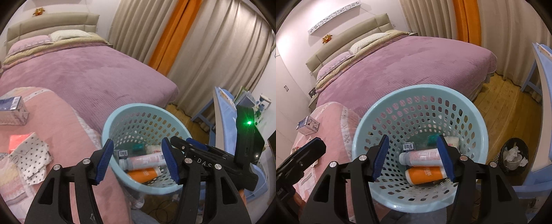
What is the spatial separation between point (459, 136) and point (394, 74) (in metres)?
0.58

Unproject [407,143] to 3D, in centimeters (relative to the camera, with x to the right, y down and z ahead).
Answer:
(-2.3, 10.3, 33.0)

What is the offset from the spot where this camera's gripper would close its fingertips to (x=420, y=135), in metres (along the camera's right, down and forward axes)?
(0.022, 0.050, 0.255)

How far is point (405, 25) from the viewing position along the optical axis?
1.90 m

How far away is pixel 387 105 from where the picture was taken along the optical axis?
26.6 cm

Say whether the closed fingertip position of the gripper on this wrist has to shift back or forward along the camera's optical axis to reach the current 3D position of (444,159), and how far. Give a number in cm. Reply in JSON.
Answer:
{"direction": "back", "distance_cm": 4.2}

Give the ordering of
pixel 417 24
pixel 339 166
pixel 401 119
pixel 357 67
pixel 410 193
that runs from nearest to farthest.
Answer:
1. pixel 339 166
2. pixel 410 193
3. pixel 401 119
4. pixel 357 67
5. pixel 417 24

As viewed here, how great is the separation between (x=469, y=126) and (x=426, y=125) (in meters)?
0.18

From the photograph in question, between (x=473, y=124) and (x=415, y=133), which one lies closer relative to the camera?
(x=473, y=124)

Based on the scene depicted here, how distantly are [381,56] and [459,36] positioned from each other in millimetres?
1238

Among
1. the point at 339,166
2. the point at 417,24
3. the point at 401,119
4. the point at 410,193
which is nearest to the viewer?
the point at 339,166

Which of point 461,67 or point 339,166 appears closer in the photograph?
point 339,166

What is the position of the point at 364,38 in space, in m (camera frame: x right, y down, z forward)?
(-0.850, -1.277, 1.354)

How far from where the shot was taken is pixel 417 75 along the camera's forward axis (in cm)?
59.3

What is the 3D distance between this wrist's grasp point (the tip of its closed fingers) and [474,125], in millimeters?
121

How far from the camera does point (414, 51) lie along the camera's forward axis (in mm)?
866

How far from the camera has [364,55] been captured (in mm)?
1262

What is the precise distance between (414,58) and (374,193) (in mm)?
837

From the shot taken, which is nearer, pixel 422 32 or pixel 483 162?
pixel 483 162

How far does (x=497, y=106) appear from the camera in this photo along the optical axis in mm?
857

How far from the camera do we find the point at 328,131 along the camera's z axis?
0.730 ft

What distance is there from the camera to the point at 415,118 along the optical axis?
33.1cm

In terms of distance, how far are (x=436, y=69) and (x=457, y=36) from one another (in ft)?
4.24

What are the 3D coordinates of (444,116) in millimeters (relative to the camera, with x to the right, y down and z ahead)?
(84, 12, 284)

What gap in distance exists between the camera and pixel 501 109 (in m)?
0.82

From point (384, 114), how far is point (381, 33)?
1.77 metres

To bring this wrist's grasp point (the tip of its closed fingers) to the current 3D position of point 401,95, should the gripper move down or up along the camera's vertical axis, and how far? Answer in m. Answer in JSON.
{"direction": "up", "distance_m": 0.078}
